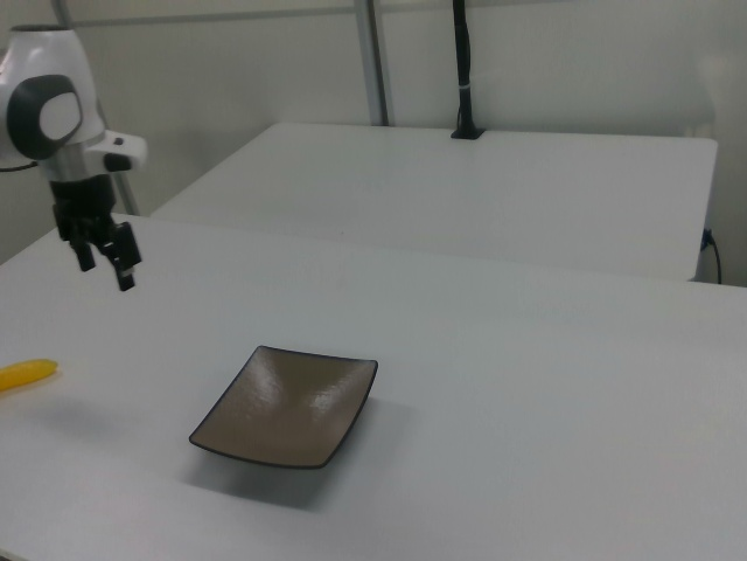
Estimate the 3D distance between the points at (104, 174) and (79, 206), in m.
0.052
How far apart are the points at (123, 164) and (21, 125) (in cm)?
15.4
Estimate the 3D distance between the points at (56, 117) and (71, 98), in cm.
3.5
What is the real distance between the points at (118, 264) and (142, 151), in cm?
15.6
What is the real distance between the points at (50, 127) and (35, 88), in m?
0.043
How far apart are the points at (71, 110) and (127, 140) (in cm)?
11.1
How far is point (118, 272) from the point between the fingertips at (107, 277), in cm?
5.9
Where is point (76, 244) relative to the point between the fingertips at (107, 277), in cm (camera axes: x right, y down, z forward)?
-4.0, -4.6, -1.3
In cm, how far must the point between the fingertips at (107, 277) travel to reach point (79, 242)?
6.3
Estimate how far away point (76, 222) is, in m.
0.957
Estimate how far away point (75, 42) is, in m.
0.834
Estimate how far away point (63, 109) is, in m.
0.794
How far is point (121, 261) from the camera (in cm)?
93.7
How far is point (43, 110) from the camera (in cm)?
76.5
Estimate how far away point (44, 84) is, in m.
0.775
